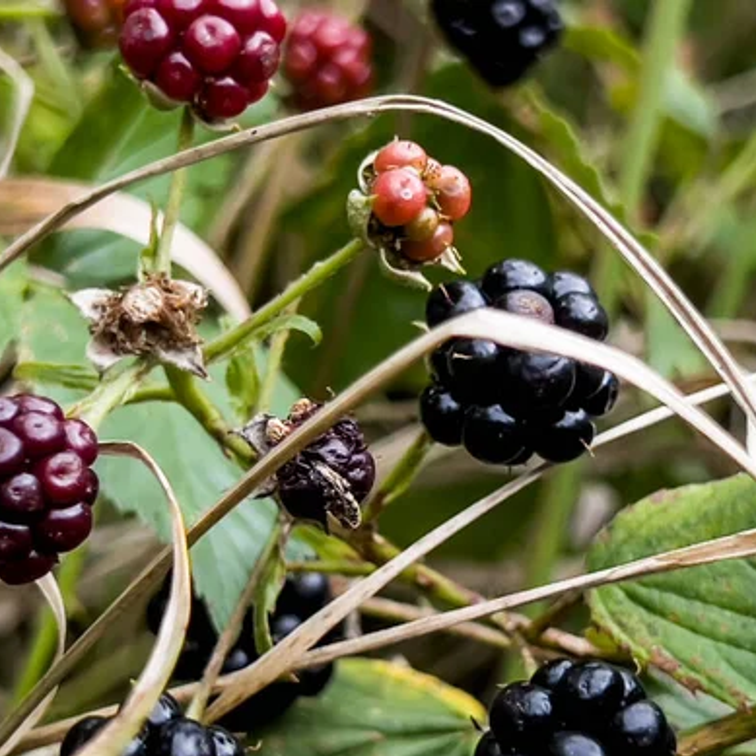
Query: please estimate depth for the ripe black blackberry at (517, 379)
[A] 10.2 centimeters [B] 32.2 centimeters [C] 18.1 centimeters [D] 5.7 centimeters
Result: C
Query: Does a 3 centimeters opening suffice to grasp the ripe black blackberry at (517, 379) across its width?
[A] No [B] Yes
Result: B
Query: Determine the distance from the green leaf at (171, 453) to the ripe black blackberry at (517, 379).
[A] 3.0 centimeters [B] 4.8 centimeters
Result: B
